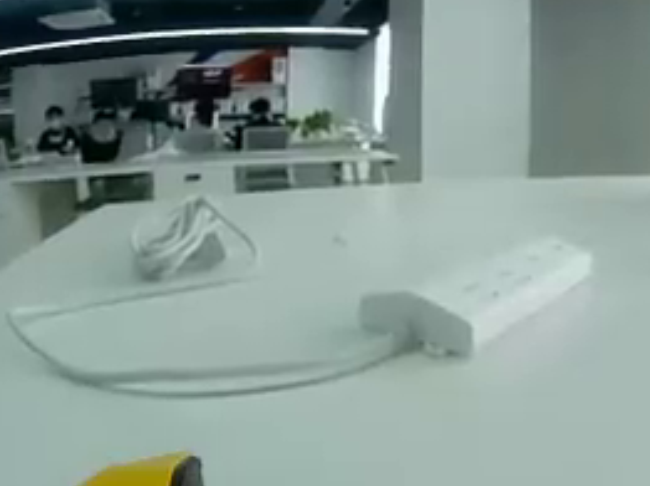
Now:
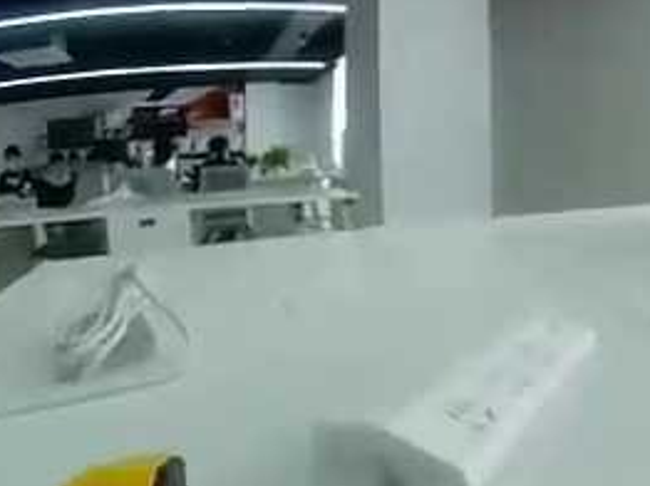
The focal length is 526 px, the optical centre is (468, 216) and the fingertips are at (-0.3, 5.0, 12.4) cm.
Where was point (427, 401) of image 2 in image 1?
[448, 281]
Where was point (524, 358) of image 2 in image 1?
[530, 263]
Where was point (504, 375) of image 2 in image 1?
[512, 273]
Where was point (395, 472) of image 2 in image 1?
[419, 328]
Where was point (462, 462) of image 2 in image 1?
[471, 318]
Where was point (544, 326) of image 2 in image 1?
[550, 246]
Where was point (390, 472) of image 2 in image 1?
[415, 328]
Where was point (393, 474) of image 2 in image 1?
[417, 330]
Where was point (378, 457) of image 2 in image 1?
[407, 318]
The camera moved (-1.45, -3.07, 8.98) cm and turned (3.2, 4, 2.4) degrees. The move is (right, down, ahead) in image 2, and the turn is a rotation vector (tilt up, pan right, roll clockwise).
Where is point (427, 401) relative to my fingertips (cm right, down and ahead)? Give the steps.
In image 1: (448, 281)
Lens distortion: too large to triangulate
Depth: about 25.7 cm
Right of the camera: about -2.1 cm
Down from the camera: about 9.5 cm
From the fingertips = (right, down, depth) - fingertips = (-2.1, 9.5, 25.7) - (-0.3, 5.0, 12.4) = (-1.8, 4.5, 13.3) cm
Between the fingers? no
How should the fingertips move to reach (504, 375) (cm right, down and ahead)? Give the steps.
In image 1: (512, 273)
Lens distortion: too large to triangulate
Depth: about 29.5 cm
Right of the camera: about 2.1 cm
Down from the camera: about 9.2 cm
From the fingertips = (right, down, depth) - fingertips = (2.1, 9.2, 29.5) - (-0.3, 5.0, 12.4) = (2.4, 4.2, 17.1) cm
Between the fingers? no
